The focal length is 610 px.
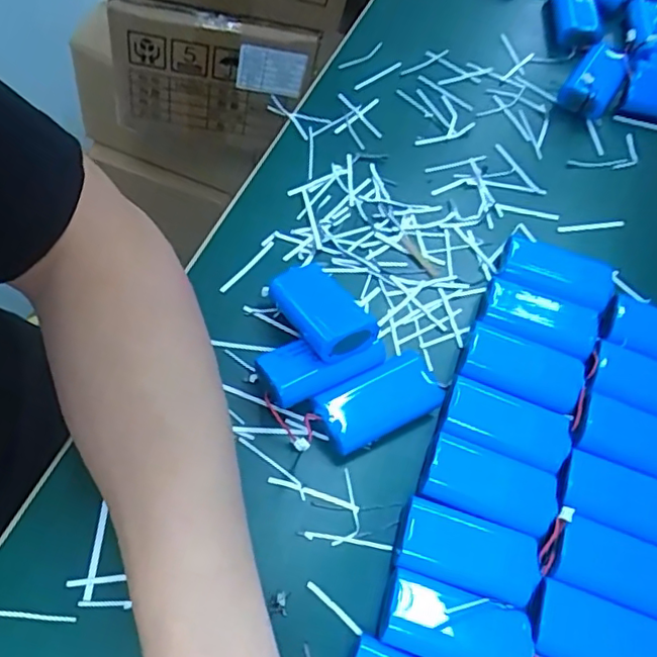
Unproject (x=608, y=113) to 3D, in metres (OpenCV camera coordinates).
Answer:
(0.217, -0.166, 0.506)

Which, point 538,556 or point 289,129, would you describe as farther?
point 289,129

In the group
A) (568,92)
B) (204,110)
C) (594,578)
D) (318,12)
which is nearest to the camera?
(594,578)

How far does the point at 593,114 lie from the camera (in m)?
0.494

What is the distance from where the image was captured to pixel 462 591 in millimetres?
299

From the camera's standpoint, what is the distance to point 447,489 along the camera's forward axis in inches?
12.74

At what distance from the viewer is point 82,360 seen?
272 millimetres

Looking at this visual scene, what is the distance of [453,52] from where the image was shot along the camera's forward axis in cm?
52.1

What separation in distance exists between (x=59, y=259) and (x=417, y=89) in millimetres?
325

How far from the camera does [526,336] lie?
1.244ft

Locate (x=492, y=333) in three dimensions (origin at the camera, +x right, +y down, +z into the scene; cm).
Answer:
(9.7, 0.3, 37.5)

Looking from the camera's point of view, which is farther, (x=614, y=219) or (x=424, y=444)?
(x=614, y=219)

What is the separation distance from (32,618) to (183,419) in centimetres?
12.0

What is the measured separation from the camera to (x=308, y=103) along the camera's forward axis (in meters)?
0.464

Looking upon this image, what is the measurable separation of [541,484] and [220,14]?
53.4 centimetres

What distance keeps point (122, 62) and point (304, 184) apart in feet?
1.205

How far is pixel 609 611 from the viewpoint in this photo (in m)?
0.305

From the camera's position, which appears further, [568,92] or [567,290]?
[568,92]

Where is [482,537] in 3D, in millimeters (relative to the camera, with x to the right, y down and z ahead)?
(78, 107, 315)

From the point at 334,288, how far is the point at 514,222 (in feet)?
0.527

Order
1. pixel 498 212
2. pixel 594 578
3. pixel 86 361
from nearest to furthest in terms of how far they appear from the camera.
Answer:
pixel 86 361
pixel 594 578
pixel 498 212

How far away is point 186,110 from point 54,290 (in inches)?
18.95

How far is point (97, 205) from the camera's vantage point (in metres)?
0.306
